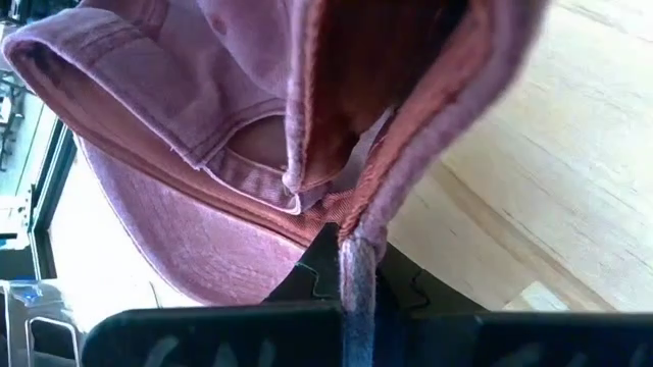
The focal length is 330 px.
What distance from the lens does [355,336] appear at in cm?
7.0

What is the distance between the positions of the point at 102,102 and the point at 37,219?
561 mm

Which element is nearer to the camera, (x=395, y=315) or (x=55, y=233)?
(x=395, y=315)

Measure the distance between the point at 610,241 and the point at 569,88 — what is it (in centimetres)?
6.1

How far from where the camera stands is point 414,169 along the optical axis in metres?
0.076

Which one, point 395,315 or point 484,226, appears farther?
point 484,226

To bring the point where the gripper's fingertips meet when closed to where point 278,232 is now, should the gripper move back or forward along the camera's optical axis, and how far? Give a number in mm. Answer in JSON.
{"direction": "forward", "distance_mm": 47}

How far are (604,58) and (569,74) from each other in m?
0.011

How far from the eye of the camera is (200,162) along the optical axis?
155 millimetres

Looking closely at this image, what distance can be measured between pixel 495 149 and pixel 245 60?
0.398 ft

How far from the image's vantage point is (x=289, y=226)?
152 millimetres

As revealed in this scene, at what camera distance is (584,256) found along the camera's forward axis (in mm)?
125

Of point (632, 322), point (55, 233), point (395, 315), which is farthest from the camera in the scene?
point (55, 233)

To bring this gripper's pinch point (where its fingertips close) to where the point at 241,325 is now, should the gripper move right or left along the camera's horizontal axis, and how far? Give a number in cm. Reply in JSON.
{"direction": "left", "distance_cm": 1.9}

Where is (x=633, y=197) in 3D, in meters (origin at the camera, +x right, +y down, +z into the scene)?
(0.109, 0.004, 0.117)

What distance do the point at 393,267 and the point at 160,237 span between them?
0.473ft

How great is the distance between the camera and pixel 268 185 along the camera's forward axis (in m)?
0.155

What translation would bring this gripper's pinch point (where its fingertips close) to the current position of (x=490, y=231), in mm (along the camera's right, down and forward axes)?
(61, 1, 36)

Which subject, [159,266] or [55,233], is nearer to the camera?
[159,266]

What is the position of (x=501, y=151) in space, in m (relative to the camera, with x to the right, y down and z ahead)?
(0.076, -0.016, 0.145)

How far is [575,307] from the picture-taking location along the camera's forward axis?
125 millimetres

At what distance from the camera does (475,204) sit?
5.91 inches

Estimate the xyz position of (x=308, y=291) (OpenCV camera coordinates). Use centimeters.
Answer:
(-0.4, 2.0, 6.4)

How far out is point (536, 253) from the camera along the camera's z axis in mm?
134

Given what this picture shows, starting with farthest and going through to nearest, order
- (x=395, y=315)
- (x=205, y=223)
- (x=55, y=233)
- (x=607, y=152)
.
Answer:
(x=55, y=233) → (x=205, y=223) → (x=607, y=152) → (x=395, y=315)

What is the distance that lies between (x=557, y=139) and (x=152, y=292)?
0.353m

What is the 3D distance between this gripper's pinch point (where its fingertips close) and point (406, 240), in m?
0.067
